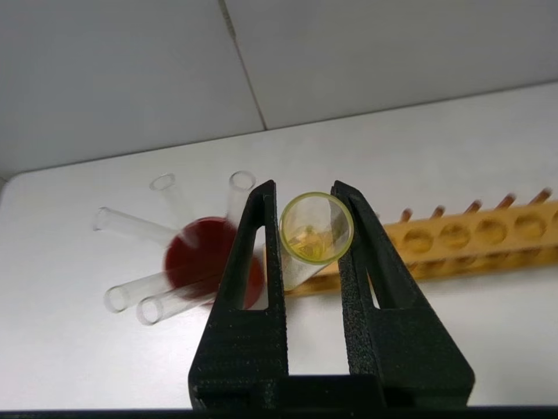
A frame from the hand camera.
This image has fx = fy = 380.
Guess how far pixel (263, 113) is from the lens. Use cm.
Looks like 46.4 cm.

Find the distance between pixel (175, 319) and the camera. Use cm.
Around 41.7 cm.

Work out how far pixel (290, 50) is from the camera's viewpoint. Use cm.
That's 37.8 cm.

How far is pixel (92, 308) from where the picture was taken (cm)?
Somewhere near 44.1 cm.

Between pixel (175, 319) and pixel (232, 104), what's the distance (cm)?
Just about 25.7 cm.

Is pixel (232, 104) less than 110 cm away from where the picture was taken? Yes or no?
yes

